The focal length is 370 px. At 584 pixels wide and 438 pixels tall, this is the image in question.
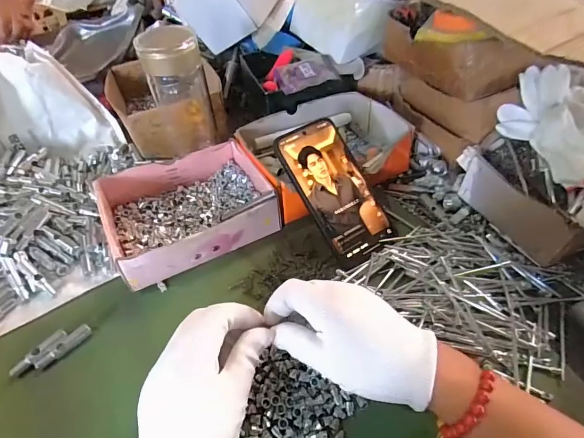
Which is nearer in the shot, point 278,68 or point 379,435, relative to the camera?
point 379,435

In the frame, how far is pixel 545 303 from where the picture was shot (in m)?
0.350

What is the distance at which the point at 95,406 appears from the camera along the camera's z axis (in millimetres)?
324

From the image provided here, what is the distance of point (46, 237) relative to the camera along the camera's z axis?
0.424m

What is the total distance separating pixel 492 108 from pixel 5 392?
0.555m

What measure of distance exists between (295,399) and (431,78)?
0.382 meters

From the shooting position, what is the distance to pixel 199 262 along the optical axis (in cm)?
40.3

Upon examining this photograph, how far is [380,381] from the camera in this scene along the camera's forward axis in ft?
0.810

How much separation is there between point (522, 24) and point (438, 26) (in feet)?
0.283

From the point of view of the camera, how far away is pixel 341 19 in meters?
0.511

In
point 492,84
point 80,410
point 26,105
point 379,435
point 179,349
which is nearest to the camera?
point 179,349

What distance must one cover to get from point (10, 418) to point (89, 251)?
168mm

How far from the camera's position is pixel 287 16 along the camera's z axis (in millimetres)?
576

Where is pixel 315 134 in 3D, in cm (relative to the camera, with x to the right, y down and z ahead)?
(2.6, -9.4, 41.5)

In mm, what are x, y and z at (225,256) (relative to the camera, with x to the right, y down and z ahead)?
(-75, 43, 420)

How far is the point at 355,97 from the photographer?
52.9 cm

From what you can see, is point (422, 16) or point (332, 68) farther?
point (332, 68)

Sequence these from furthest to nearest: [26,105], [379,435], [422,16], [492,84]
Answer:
[26,105]
[422,16]
[492,84]
[379,435]

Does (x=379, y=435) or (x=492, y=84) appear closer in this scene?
(x=379, y=435)

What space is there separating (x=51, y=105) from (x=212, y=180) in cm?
27.2

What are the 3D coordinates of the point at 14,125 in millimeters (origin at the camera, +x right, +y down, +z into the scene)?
(-402, -136, 542)

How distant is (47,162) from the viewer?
547 mm

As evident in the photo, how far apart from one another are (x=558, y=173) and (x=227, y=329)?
34.5 centimetres
